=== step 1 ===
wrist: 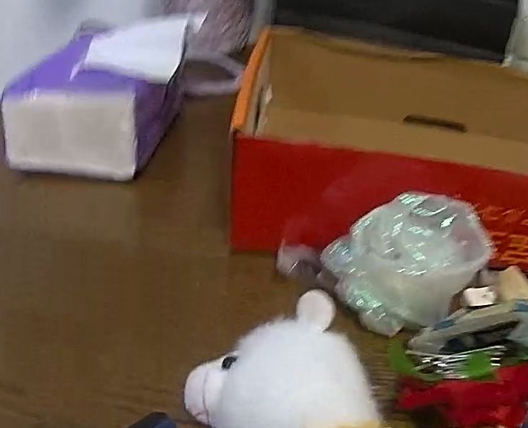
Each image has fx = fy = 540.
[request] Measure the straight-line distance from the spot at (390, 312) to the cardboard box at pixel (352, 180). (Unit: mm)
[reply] About 69 millimeters.
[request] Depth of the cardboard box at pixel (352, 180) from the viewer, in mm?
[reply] It's about 266 millimeters away.
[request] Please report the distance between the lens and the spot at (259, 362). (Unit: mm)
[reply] Maybe 169 millimeters.
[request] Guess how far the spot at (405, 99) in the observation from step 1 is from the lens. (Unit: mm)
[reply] Looks like 473 millimeters.
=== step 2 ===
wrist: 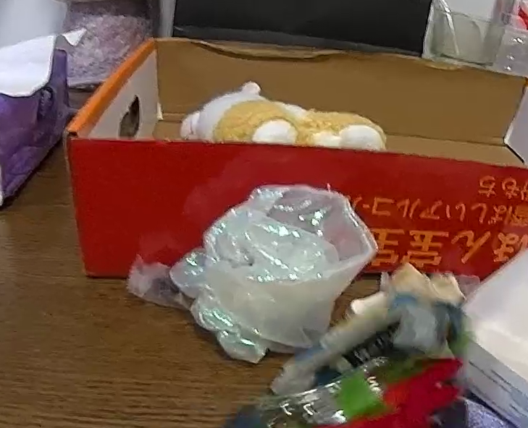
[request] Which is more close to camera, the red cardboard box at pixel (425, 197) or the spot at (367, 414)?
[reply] The spot at (367, 414) is nearer the lens.
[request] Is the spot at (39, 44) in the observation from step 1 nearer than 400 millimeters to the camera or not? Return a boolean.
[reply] false
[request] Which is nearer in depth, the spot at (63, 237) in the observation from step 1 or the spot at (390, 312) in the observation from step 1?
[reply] Going with the spot at (390, 312) in the observation from step 1.
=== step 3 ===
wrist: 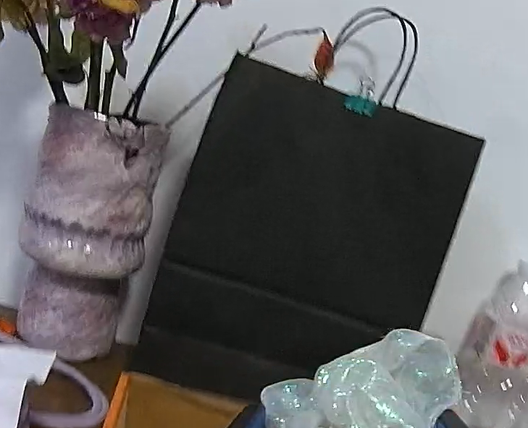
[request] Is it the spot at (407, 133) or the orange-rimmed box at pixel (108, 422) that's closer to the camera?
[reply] I'd say the orange-rimmed box at pixel (108, 422).
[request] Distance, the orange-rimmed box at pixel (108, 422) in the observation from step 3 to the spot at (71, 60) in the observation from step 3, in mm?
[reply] Estimated: 327 millimeters.
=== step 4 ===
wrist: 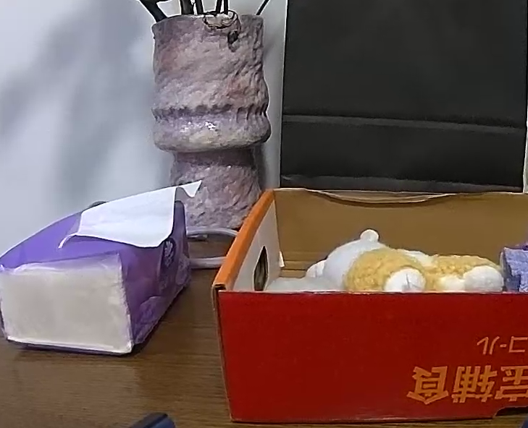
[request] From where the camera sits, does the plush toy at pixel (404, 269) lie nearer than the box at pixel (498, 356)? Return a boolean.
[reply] false
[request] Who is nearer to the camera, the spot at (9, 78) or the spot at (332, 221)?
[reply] Going with the spot at (332, 221).
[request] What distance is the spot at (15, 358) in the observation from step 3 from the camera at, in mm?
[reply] I'd estimate 316 millimeters.
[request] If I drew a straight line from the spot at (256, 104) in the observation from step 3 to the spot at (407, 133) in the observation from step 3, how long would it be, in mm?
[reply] They're about 142 millimeters apart.
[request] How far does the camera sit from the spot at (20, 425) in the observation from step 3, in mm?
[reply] Estimated at 296 millimeters.
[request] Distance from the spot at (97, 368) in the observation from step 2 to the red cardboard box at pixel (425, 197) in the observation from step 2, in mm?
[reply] Around 159 millimeters.
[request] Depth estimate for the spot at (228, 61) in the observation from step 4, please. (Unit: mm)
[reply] Somewhere near 563 millimeters.
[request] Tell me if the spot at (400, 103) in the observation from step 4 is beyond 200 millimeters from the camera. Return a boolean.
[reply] true
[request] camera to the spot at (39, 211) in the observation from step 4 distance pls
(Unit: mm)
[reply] That's 792 millimeters.
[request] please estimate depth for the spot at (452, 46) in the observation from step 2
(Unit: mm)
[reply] 596 millimeters, roughly.
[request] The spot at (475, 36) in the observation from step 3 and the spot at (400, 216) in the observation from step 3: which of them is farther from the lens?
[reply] The spot at (475, 36) in the observation from step 3 is deeper.
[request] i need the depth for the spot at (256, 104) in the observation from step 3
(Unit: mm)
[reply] 491 millimeters.
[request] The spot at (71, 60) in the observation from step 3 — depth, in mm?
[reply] About 471 millimeters from the camera.
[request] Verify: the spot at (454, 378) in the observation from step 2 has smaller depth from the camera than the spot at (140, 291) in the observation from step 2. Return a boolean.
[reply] true
